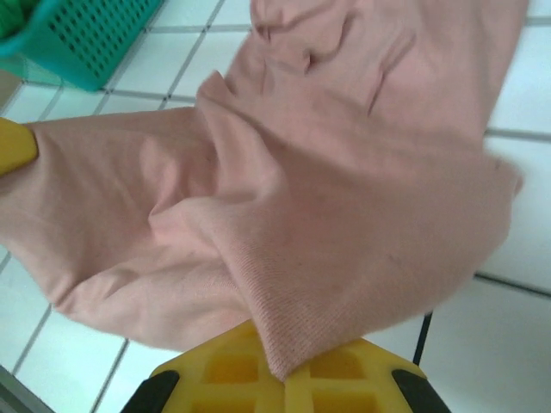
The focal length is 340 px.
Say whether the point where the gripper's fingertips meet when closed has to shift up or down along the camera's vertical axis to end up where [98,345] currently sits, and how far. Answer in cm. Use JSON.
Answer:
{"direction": "down", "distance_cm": 7.5}

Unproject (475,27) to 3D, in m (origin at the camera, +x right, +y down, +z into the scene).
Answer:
(0.151, -0.138, 0.254)

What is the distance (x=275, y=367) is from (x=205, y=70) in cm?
35.8

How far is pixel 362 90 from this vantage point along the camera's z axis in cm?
26.3

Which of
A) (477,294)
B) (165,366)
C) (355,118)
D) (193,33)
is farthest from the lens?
(193,33)

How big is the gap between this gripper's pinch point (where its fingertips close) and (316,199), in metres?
0.135

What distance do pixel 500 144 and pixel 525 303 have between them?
103 millimetres

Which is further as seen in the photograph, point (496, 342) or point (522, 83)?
point (522, 83)

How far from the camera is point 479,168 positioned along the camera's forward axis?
8.40 inches

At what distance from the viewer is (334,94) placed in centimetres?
26.9

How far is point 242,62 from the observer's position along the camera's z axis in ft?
1.110

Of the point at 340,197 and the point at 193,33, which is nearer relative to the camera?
the point at 340,197

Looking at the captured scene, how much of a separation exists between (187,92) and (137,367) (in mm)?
266

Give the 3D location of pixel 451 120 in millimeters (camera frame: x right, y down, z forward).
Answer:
(122, -62, 233)

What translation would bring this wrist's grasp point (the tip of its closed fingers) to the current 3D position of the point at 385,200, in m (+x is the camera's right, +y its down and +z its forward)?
(0.067, -0.040, 0.119)

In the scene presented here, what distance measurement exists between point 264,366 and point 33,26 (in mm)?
389

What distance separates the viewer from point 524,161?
0.214m

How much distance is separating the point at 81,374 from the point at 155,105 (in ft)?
0.878

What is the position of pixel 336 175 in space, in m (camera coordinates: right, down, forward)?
(0.042, -0.024, 0.235)

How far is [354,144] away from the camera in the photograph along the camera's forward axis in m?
0.242

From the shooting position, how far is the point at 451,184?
21.1 cm

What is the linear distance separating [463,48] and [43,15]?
1.210ft

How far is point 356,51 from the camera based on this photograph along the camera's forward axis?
281 millimetres

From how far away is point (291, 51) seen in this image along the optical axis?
30.8cm

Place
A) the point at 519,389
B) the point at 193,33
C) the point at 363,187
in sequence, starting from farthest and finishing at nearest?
the point at 193,33, the point at 363,187, the point at 519,389

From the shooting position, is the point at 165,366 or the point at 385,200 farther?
the point at 385,200

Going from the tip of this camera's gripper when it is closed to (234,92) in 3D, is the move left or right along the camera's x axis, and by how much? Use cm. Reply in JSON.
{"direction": "left", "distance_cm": 4.0}
